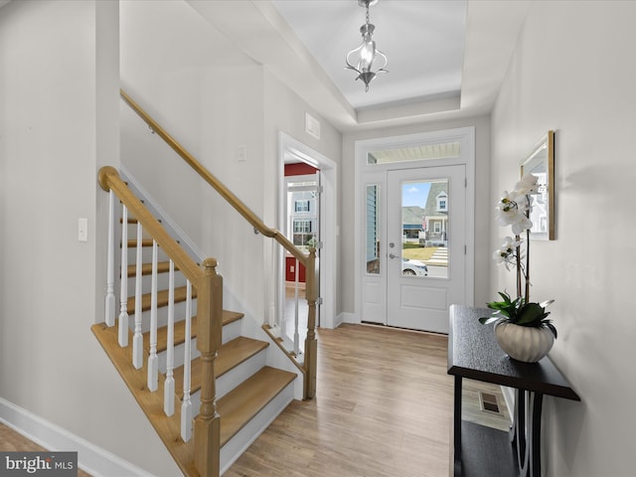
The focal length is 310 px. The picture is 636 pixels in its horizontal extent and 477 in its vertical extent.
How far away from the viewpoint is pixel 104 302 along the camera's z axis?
1.58 m

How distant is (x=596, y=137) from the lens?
3.24 feet

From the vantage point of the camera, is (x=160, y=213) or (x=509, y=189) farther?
(x=160, y=213)

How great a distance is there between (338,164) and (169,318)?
3.18 metres

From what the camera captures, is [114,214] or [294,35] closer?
[114,214]

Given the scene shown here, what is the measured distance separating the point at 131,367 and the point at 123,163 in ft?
7.79

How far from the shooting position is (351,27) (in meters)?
2.29

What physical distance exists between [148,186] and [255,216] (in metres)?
1.44

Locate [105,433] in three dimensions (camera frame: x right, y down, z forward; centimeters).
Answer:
(-108, 100, 156)

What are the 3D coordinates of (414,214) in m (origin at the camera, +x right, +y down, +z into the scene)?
(1.21, -0.30, 3.82)

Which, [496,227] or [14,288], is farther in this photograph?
[496,227]

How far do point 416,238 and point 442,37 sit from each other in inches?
84.2

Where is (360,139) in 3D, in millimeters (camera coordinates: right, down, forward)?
(563, -1319, 4082)

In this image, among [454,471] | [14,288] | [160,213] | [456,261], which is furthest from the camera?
[456,261]

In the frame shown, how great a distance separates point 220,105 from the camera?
261 cm

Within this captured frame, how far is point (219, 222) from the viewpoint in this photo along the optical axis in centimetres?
264

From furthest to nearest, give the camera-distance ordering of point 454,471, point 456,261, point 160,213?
point 456,261 > point 160,213 > point 454,471

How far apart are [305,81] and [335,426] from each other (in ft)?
9.04

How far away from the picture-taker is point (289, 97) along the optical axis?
2877 millimetres

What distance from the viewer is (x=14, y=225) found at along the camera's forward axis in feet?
6.21

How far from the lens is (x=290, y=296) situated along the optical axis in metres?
5.98

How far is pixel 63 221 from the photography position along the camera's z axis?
5.46ft

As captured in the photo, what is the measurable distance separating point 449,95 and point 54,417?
4.27 m
